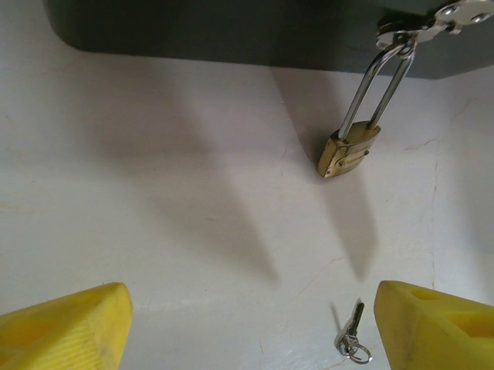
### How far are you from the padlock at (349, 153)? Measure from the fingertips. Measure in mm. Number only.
91

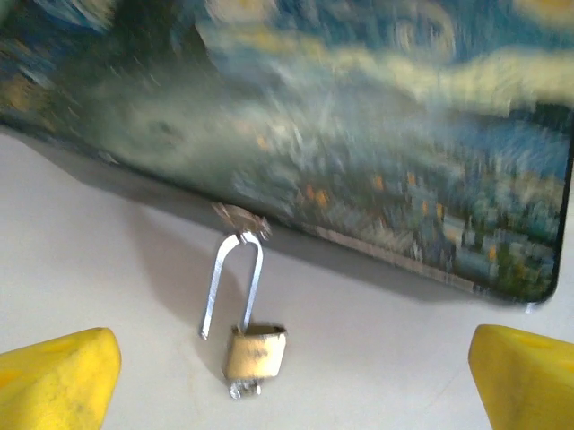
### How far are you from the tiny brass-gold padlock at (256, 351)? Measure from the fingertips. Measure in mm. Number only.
93

